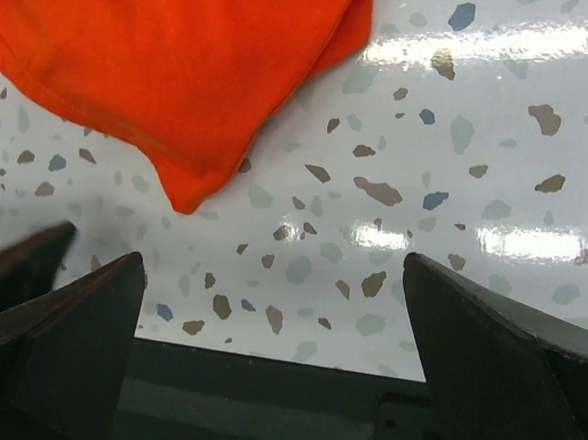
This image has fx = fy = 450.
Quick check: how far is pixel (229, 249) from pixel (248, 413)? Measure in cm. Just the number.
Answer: 12.3
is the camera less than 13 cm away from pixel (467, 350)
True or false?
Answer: true
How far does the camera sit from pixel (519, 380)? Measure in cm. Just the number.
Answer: 8.1
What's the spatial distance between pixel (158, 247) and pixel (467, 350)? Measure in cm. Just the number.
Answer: 27.0
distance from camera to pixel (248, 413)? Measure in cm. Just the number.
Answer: 33.2
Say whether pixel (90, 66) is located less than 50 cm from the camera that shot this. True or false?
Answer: true
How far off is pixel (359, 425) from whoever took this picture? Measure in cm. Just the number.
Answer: 30.8
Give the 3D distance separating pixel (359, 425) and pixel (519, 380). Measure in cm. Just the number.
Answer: 25.3
